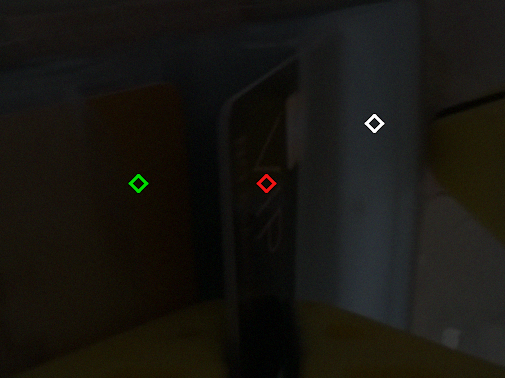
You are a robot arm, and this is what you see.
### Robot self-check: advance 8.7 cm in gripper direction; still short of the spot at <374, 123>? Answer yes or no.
No.

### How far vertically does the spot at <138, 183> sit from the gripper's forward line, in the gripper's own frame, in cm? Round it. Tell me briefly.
Target offset 3 cm up.

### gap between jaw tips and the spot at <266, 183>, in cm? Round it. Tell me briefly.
Around 3 cm to the spot at <266, 183>.

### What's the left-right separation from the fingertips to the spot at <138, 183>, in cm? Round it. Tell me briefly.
Looks like 2 cm to the left.

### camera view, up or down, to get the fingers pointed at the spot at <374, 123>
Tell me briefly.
Up, in the camera frame.

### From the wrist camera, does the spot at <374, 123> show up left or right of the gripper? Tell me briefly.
Right for the spot at <374, 123>.

